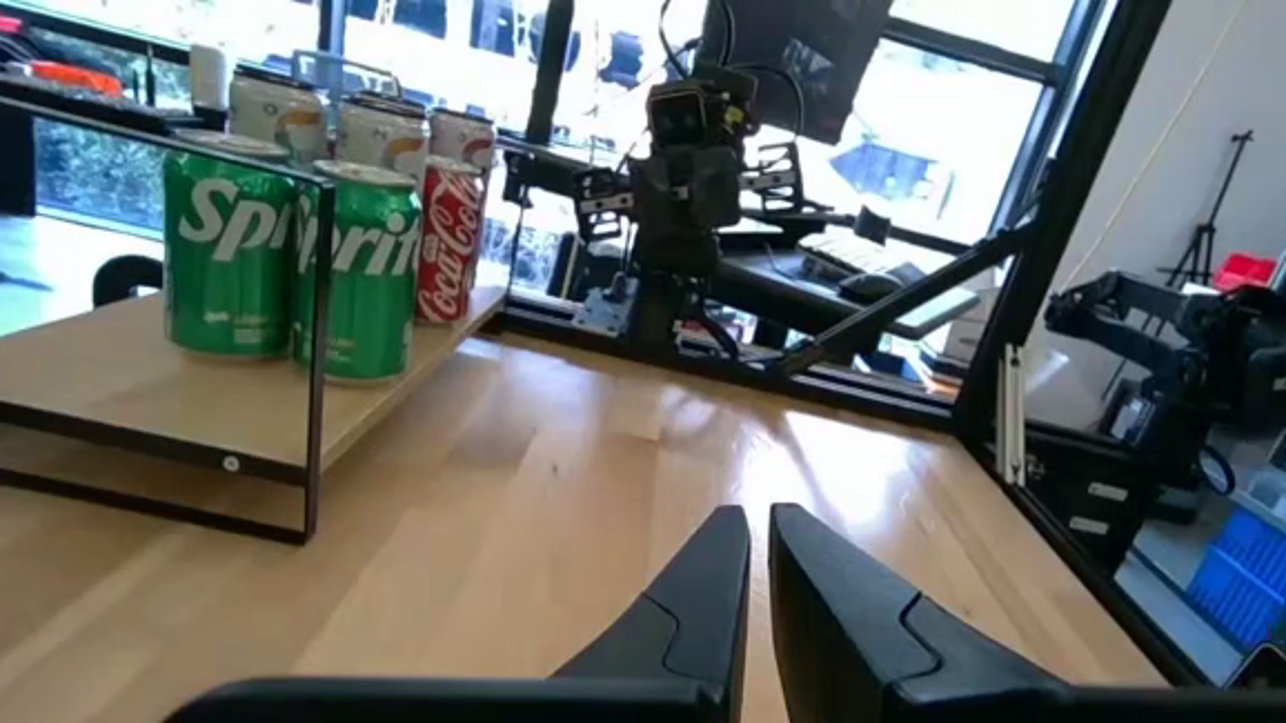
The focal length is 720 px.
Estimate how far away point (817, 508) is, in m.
0.543
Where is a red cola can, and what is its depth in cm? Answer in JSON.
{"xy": [452, 181], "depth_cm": 52.9}
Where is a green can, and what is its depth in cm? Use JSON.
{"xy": [225, 201], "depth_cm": 38.2}
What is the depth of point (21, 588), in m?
0.291
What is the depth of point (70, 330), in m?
0.407
